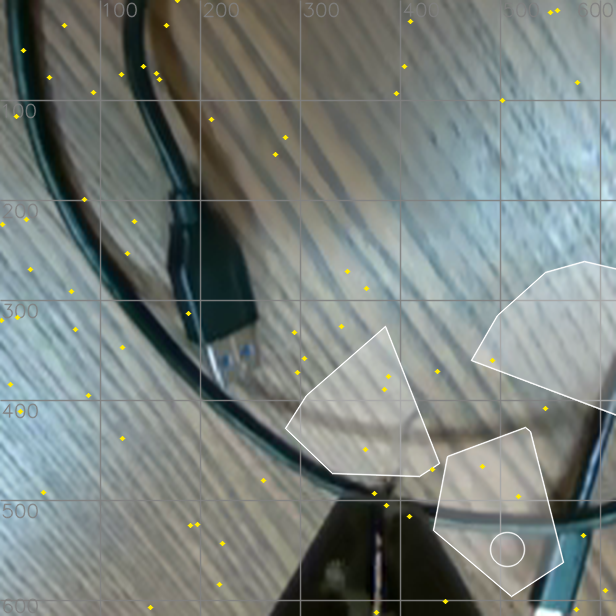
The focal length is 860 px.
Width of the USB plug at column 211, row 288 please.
1.8 centimetres
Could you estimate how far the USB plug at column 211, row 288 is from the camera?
19.5 centimetres
